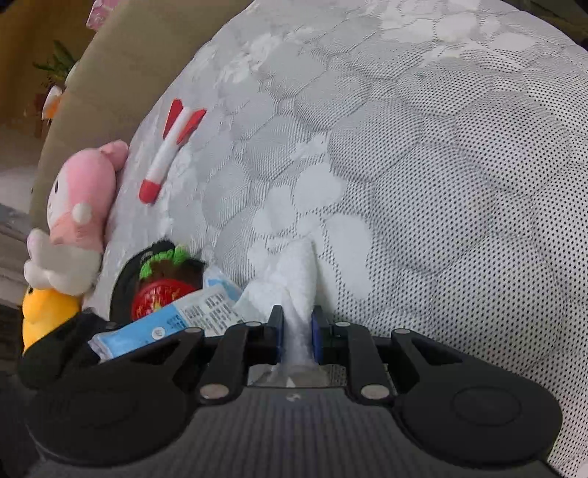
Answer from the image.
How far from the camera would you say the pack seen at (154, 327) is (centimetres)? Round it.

I'd estimate 14cm.

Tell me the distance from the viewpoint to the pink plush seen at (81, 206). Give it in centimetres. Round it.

About 48cm.

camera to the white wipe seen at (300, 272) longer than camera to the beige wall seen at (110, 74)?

no

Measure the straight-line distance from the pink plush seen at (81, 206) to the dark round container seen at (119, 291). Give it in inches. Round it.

Close to 14in.

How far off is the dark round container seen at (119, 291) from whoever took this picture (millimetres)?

It's about 293mm away.

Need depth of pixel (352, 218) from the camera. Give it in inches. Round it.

The camera is 7in from pixel (352, 218).

